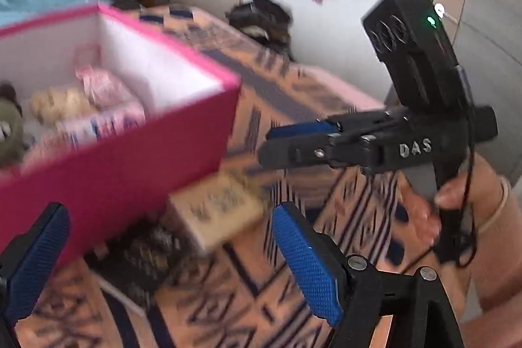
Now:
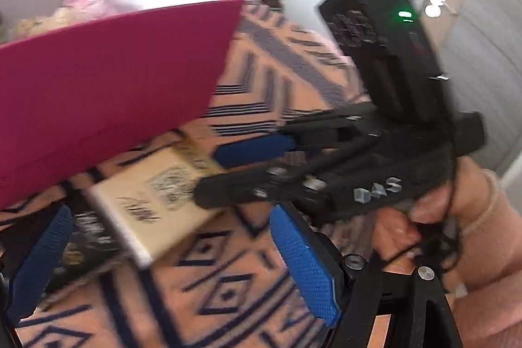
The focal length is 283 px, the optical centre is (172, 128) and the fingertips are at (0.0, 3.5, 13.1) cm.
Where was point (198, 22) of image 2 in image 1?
[202, 117]
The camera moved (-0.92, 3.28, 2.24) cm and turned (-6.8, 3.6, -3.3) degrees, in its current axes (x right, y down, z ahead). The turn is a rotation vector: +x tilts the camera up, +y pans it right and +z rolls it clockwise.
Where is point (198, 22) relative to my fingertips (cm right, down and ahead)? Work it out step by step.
Match in image 1: (202, 117)
Lens distortion: too large to triangulate
Depth ≈ 16.0 cm
Right of the camera ≈ 1.6 cm
Down from the camera ≈ -6.3 cm
Offset = (right, down, depth) - fingertips = (1.6, -6.3, 16.0) - (0.0, 3.5, 13.1) = (1.6, -9.8, 2.9) cm
Between the fingers? no
